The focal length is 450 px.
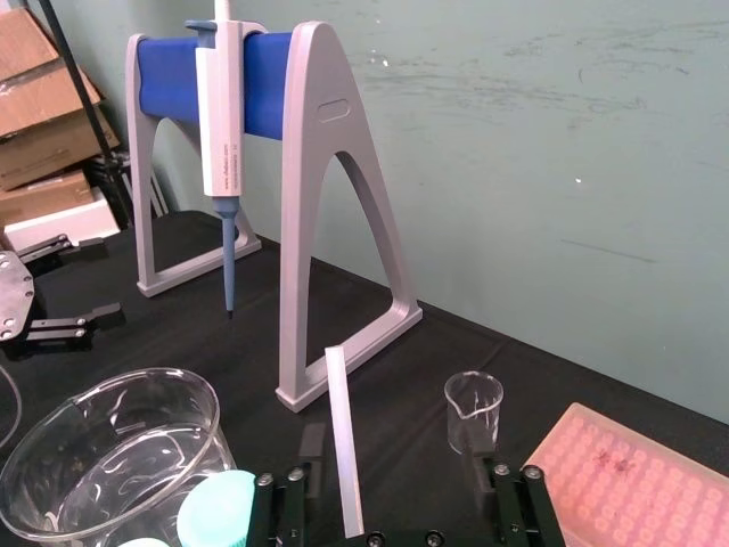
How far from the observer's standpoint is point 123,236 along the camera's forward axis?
701mm

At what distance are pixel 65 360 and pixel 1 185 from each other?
53.92 inches

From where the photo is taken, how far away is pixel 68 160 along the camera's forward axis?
1.515 m

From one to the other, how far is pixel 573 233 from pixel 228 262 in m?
0.466

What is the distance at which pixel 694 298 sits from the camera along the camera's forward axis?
542mm

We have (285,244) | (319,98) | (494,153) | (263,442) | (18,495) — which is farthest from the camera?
(494,153)

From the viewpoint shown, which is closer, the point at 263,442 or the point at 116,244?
the point at 263,442

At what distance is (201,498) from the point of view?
0.567 feet

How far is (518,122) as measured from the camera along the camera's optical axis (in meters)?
0.594

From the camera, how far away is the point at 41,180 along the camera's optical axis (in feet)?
4.907

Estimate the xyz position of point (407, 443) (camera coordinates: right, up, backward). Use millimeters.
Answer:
(29, -122, -336)

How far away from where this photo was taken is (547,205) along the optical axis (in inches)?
24.43

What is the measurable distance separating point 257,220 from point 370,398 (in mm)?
899

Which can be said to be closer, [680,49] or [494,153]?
[680,49]

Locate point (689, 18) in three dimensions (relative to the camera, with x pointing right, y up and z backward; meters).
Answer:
(0.311, 0.254, -0.432)

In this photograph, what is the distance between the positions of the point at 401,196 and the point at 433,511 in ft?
1.948

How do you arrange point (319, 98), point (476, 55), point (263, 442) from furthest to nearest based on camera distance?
point (476, 55) → point (263, 442) → point (319, 98)

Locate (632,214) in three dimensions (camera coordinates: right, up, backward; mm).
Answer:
(324, 81, -547)

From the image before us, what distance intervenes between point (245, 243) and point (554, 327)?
0.487 metres

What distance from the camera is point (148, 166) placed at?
1.603 feet

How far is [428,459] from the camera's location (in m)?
0.322

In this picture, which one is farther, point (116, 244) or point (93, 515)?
point (116, 244)

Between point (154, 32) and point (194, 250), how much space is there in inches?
32.52
